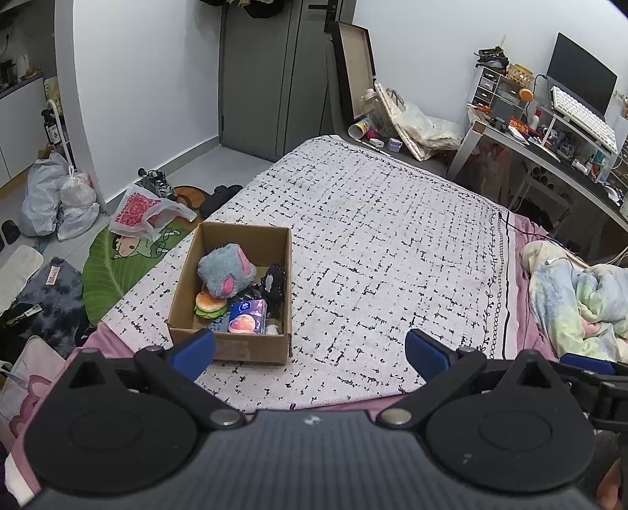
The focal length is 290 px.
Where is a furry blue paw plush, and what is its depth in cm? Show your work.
Position in the image: (225, 271)
Edge pixels: (205, 285), (246, 257)
Size in pixels = sqrt((246 - 205)^2 + (285 - 257)^2) = 50 px
Physical size ≈ 7.4 cm
Distance from the camera = focal length * physical size / size in pixels = 290 * 7.4 / 50 = 42.9 cm
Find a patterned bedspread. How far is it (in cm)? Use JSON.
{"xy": [395, 248], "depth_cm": 57.9}
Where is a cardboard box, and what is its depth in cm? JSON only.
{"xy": [267, 246], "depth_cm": 48.4}
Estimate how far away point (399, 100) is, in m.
0.985
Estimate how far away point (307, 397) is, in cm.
35.4
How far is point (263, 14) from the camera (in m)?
1.036
